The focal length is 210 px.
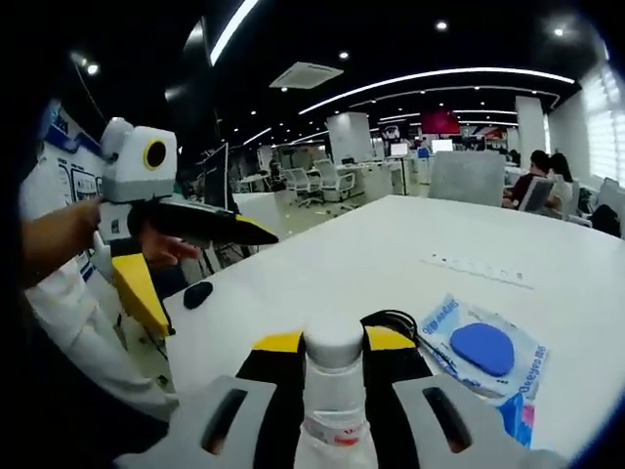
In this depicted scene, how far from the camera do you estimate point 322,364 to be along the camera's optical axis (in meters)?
0.099

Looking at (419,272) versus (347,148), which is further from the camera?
(347,148)

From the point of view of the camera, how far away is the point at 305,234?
76.1 cm

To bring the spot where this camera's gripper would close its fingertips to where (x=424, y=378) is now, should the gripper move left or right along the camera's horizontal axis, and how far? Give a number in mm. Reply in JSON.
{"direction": "right", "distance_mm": 25}

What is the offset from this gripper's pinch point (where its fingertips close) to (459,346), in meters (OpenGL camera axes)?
(0.171, -0.096, -0.087)

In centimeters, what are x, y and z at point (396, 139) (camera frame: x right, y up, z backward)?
(120.6, 174.4, -318.8)

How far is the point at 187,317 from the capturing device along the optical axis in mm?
375

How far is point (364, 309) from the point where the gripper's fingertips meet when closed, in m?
0.245

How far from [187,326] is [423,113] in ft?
11.765

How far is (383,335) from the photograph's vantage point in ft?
0.309

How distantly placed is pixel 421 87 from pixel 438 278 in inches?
198.56

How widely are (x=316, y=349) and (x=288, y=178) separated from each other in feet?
14.970

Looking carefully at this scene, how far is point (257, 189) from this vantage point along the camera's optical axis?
5240 mm

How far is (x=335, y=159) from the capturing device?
211.31 inches

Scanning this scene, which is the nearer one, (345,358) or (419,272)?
(345,358)

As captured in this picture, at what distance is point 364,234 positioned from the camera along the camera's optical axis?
67.9cm

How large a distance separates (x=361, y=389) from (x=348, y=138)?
574.9cm

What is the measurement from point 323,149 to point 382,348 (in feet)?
19.325

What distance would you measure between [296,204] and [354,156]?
2198 mm

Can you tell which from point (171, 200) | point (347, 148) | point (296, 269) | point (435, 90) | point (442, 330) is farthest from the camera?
point (347, 148)

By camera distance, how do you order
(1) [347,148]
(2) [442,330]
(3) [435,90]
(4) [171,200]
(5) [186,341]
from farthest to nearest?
(1) [347,148] → (3) [435,90] → (5) [186,341] → (2) [442,330] → (4) [171,200]

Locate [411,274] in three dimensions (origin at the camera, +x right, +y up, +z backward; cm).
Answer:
(18.4, -8.0, -42.5)

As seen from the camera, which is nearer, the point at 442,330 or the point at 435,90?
the point at 442,330

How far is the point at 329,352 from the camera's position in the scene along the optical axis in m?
0.096

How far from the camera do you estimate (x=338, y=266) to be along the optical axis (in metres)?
0.513

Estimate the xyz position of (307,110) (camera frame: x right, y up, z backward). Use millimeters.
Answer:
(-566, 3355, -4659)

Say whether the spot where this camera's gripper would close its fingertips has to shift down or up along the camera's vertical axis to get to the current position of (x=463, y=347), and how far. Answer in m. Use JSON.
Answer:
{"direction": "down", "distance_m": 0.097}
